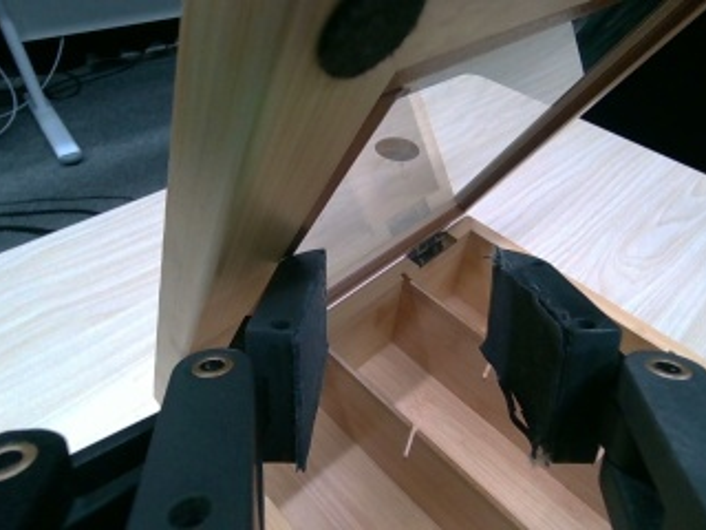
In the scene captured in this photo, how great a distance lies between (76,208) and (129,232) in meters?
1.23

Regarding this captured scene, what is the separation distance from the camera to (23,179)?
1547mm

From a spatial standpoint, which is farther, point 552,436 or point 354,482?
point 354,482

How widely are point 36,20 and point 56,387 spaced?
1.91 m

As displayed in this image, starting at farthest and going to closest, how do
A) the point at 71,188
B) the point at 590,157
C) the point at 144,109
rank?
the point at 144,109
the point at 71,188
the point at 590,157

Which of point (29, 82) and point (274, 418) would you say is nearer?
point (274, 418)

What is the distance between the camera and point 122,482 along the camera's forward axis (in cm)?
6.5

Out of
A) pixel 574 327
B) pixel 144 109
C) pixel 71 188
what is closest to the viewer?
pixel 574 327

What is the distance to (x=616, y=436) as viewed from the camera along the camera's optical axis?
0.234ft

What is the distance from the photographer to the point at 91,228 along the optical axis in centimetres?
42.3

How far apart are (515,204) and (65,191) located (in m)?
1.50

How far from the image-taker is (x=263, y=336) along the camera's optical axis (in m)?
0.07

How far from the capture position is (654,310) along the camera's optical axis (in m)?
0.39

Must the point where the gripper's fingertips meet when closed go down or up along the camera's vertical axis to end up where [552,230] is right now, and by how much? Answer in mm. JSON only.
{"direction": "up", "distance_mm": 40}

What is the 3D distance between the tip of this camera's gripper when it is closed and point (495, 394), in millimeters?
197

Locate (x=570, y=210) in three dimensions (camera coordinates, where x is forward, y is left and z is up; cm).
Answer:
(47.5, -21.9, 5.5)

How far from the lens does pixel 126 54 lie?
2.23 m

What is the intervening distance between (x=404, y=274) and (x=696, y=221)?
37.2 cm

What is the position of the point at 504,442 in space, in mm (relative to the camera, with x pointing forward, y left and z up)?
(297, -95, -111)

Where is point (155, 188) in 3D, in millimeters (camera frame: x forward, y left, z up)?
(1553, 632, 244)

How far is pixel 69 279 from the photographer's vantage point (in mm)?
378

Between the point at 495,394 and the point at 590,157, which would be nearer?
the point at 495,394

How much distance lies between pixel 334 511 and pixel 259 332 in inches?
8.93

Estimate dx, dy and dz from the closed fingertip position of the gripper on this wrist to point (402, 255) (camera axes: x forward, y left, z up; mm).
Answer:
(185, -18, 14)

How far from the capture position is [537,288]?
0.287 ft

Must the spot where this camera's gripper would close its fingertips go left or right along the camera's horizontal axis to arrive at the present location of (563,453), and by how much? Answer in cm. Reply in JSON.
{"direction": "right", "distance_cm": 2.2}

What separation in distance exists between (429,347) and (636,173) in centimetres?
39.0
